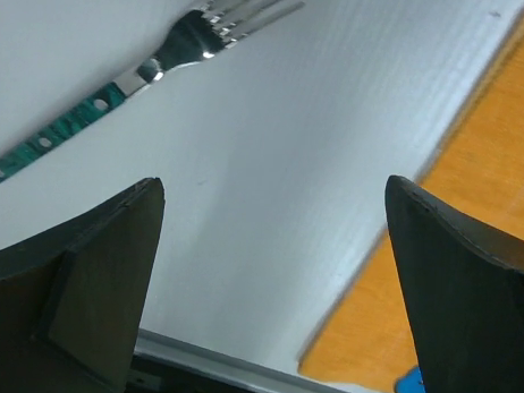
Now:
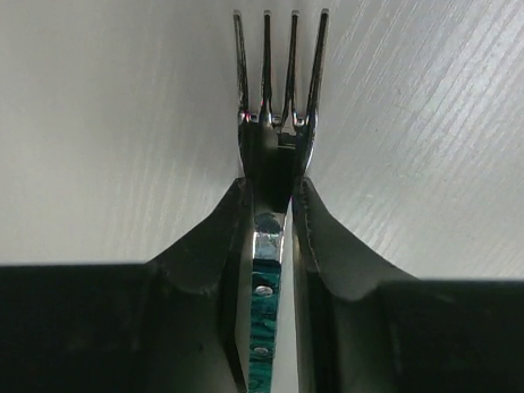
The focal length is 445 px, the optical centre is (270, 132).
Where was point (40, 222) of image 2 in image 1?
out of view
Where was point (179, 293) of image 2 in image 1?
on the gripper
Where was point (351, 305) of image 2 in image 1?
on the gripper
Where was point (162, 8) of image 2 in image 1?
out of view
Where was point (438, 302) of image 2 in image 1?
on the gripper
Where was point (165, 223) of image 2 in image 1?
[72, 16]
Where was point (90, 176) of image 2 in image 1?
out of view
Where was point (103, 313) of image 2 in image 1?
on the gripper
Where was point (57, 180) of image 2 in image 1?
out of view
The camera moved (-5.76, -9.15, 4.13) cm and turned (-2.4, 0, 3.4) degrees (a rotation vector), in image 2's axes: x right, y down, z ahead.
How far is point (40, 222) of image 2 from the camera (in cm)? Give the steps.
Match in image 1: out of view, so can't triangulate
Depth by eye ≈ 17.0 cm
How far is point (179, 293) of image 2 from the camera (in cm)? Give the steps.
Match in image 1: it moves with the camera, so can't triangulate
Depth by eye ≈ 4.2 cm
